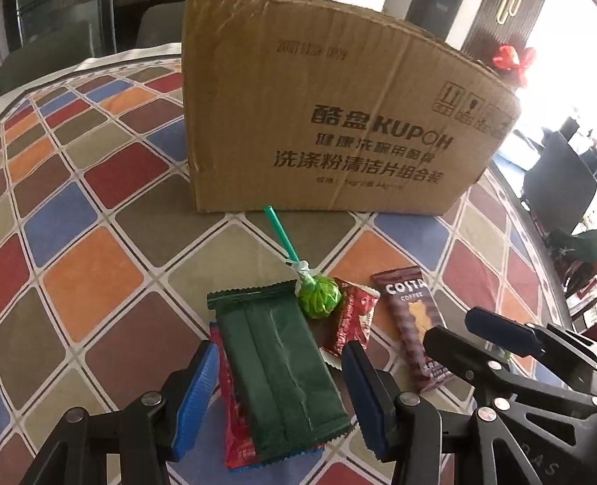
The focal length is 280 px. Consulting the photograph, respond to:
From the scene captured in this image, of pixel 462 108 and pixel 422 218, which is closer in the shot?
pixel 462 108

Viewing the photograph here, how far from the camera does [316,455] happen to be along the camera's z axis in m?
0.12

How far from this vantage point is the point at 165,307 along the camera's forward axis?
0.15 meters

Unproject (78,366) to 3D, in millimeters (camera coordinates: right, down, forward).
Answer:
(-132, 71, 114)

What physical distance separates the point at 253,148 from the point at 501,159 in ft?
1.73

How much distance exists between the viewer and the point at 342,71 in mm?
117

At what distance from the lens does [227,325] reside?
12.7cm

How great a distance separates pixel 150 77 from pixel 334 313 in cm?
43.7

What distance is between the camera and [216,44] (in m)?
0.09

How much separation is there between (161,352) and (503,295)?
0.30 metres

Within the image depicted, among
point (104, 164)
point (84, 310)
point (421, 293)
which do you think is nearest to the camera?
point (84, 310)

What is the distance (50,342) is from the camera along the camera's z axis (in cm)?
11.6

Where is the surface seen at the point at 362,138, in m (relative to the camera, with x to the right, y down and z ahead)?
(0.039, -0.064, 0.157)

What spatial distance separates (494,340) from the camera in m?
0.14

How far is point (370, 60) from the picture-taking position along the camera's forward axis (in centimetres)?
11.2

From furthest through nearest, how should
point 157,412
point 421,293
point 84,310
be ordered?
1. point 421,293
2. point 84,310
3. point 157,412

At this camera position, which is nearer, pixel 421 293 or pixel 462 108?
pixel 462 108

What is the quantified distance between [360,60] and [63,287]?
0.747ft

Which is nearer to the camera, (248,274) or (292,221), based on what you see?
(248,274)

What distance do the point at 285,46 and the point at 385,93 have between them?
0.06m

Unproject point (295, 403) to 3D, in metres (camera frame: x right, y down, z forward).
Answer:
(-0.001, 0.074, 0.112)

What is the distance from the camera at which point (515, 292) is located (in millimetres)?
226

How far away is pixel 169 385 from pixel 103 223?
15.8 centimetres
